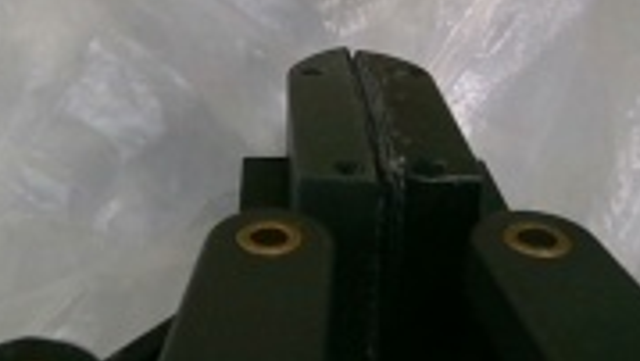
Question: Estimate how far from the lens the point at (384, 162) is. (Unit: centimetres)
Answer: Approximately 8.4 cm

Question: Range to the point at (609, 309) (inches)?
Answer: Approximately 2.6 in

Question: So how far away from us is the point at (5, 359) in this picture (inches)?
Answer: Approximately 2.4 in

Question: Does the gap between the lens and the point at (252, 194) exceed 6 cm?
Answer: Yes

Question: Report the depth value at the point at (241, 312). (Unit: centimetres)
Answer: Approximately 6.6 cm

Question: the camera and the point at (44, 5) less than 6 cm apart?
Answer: No

